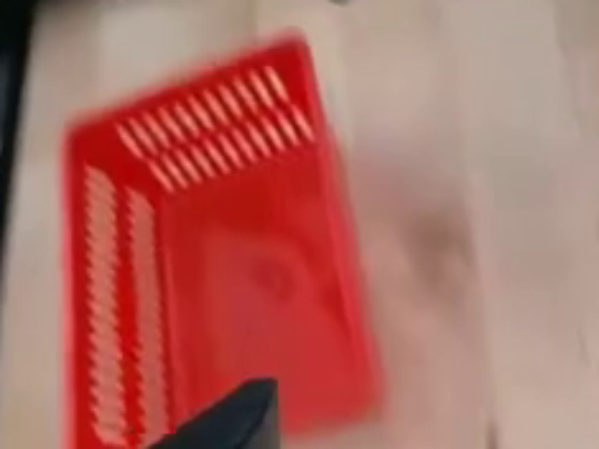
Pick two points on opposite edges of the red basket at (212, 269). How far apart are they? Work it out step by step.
Real span ≈ 11.3 cm
Edges: (64, 282), (350, 222)
Span in pixels = sqrt((350 - 64)^2 + (282 - 222)^2) = 292 px
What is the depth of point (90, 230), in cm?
33.6
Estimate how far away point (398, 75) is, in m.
0.369
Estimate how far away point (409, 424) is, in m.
0.309
